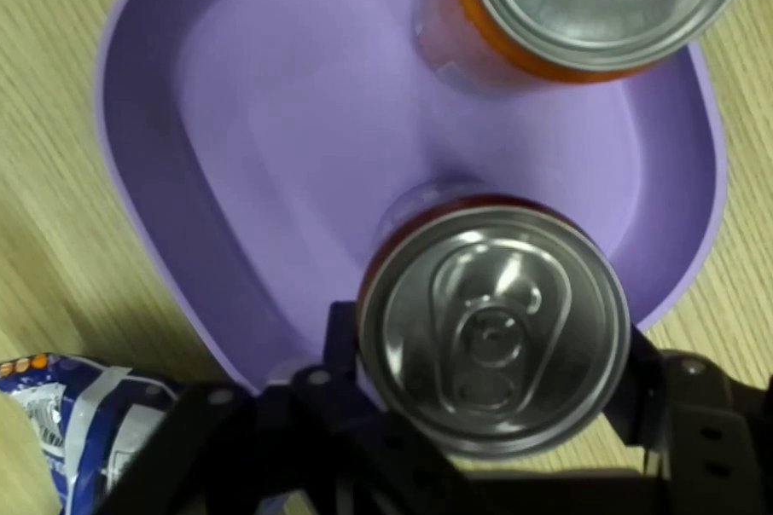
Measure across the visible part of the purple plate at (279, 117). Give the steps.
True size ≈ 20.2 cm
Opposite edges: (114, 176), (725, 176)
Size in the image = 725 - 114 = 611 px
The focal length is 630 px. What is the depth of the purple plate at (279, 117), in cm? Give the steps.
Distance = focal length · true size / size in the image = 630 · 20.2 / 611 = 20.8 cm
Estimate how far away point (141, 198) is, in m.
0.214
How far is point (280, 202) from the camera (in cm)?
23.9
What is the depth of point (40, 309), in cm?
25.4
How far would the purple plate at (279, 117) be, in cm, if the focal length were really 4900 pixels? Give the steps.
Distance = focal length · true size / size in the image = 4900 · 20.2 / 611 = 162.0 cm
